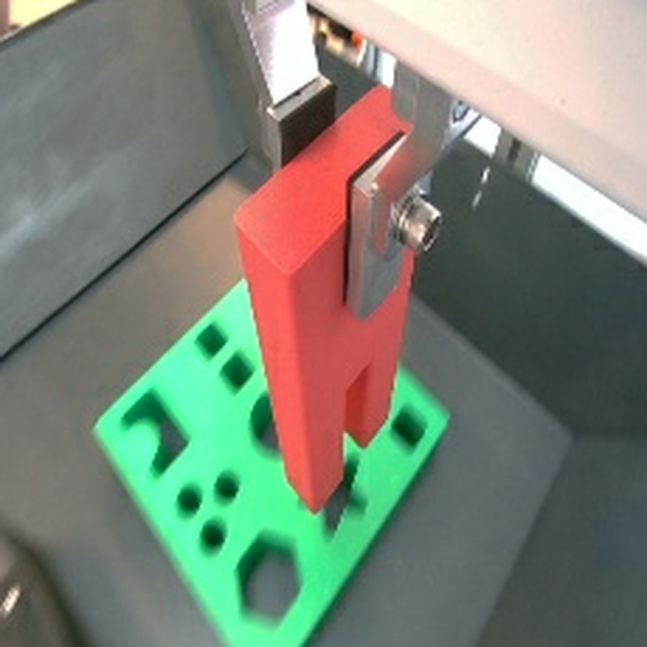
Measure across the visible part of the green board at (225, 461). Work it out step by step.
Actual size ≈ 24.0 cm
Edge pixels: (126, 395), (365, 554)
Size in the image = √((365 - 126)² + (554 - 395)²) = 287 px
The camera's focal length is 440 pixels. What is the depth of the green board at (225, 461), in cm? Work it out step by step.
Distance = focal length · actual size / size in the image = 440 · 24.0 / 287 = 36.8 cm
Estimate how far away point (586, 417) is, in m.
0.43
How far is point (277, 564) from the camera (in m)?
0.39
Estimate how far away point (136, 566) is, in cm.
39.2
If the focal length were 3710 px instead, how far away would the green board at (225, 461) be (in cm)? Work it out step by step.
Distance = focal length · actual size / size in the image = 3710 · 24.0 / 287 = 310.2 cm
